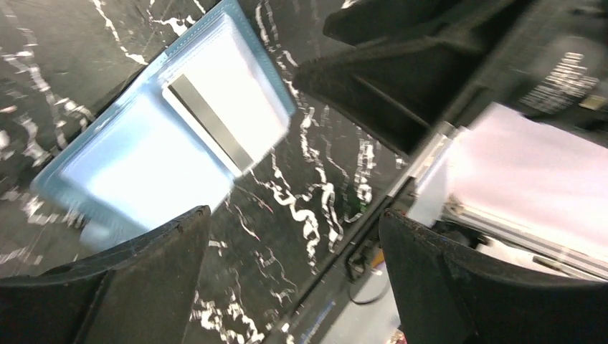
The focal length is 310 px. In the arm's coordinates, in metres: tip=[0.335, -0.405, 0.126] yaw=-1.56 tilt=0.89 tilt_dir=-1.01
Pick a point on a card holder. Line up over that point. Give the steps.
Card holder: at (195, 122)
Going straight down, the gripper lands at: (192, 158)
Error right in the image: about 0.004 m
Error up in the image: about 0.025 m
Image right, in the arm's axes = (cos(yaw), sin(yaw)) = (cos(-1.56), sin(-1.56)) = (0.011, -1.000)
Image up, in the arm's axes = (-sin(yaw), cos(yaw)) = (1.000, 0.011)
Move = error right * image right + error up * image up = 0.004 * (0.011, -1.000) + 0.025 * (1.000, 0.011) = (0.025, -0.004) m
Target = tip + move = (0.335, -0.405) + (0.025, -0.004) = (0.360, -0.409) m
Distance to move = sqrt(0.025^2 + (-0.004)^2) = 0.025 m
Lined up before the move (within 0.02 m)? 0.025 >= 0.02, so no
